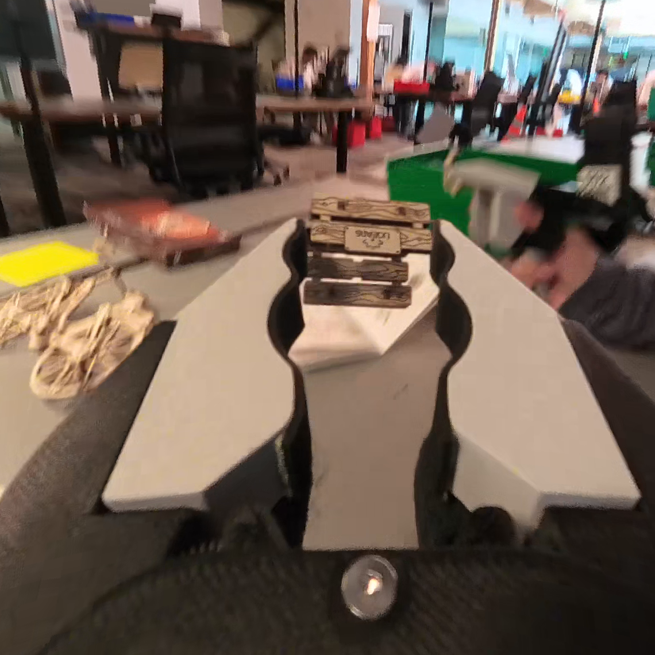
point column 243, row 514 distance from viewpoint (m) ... 0.066
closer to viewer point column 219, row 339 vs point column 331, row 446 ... point column 219, row 339
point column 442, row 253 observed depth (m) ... 0.119
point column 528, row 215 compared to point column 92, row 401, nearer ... point column 92, row 401
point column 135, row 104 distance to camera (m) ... 2.330
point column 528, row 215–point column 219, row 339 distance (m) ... 0.316
